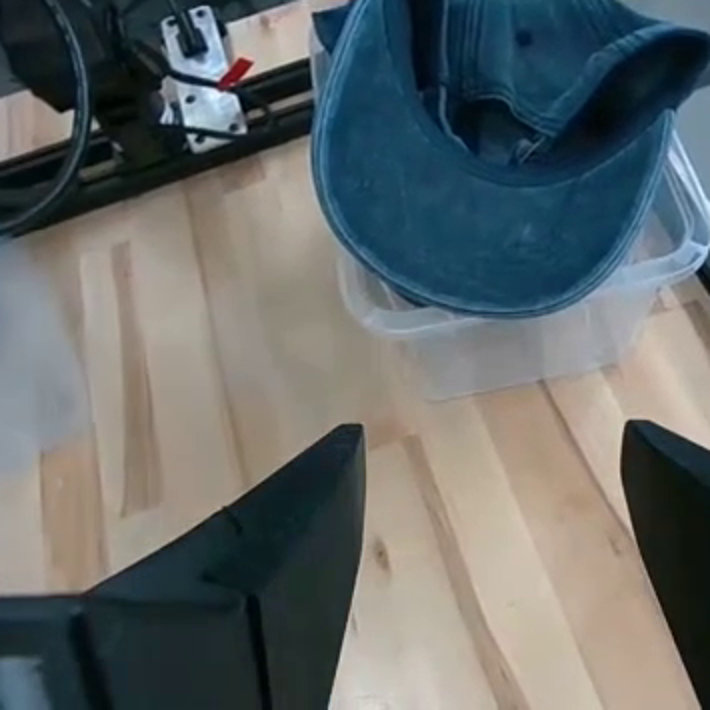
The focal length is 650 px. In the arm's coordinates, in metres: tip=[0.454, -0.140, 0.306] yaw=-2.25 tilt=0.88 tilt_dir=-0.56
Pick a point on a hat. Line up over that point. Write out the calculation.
Hat: at (499, 99)
Spot straight below the gripper: (542, 640)
Gap right in the picture ~ -0.003 m
Gap up in the picture ~ 0.271 m
Picture right, in the arm's axes = (cos(yaw), sin(yaw)) = (cos(-2.25), sin(-2.25)) = (-0.628, -0.778)
Picture up, in the arm's axes = (-sin(yaw), cos(yaw)) = (0.778, -0.628)
Move = gap right * picture right + gap up * picture up = -0.003 * (-0.628, -0.778) + 0.271 * (0.778, -0.628) = (0.213, -0.168) m
New position = tip + move = (0.454, -0.140) + (0.213, -0.168) = (0.667, -0.308) m
Length of the move = sqrt(0.213**2 + (-0.168)**2) = 0.271 m
Already lined up (within 0.02 m)? 0.271 >= 0.02, so no
